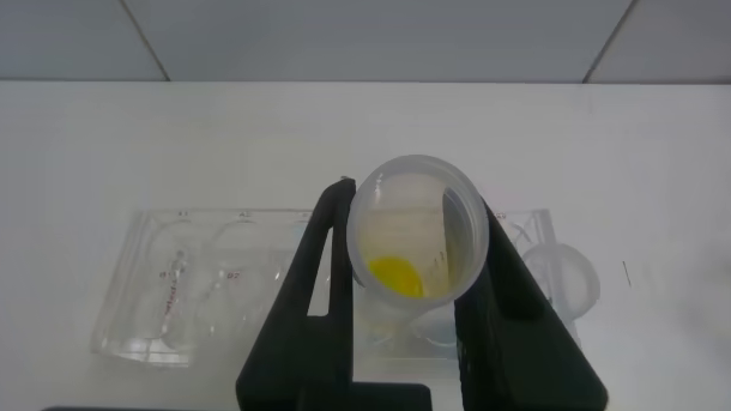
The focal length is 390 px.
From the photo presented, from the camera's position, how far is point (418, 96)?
36.6 cm

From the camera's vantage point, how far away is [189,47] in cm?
34.1

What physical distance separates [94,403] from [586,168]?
0.397 metres

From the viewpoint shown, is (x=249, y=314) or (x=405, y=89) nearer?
(x=249, y=314)

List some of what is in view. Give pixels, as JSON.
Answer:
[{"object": "clear tube rack", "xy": [179, 292]}]

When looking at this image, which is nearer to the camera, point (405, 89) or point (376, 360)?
point (376, 360)

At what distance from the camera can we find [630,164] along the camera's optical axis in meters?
0.324

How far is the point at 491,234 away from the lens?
0.098 meters

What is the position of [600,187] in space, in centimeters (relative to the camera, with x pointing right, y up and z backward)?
(19.2, 1.5, -31.4)

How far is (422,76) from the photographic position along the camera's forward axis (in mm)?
368

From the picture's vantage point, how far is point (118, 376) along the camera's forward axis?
9.73 inches

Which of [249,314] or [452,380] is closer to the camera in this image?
[452,380]

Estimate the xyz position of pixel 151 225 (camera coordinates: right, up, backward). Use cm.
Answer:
(-16.5, -1.6, -29.9)

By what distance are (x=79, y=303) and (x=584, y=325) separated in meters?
0.350

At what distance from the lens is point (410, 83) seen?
37.4 cm

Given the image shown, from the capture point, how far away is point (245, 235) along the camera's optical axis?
290 millimetres

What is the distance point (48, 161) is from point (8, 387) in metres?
0.182

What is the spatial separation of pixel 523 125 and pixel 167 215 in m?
0.309
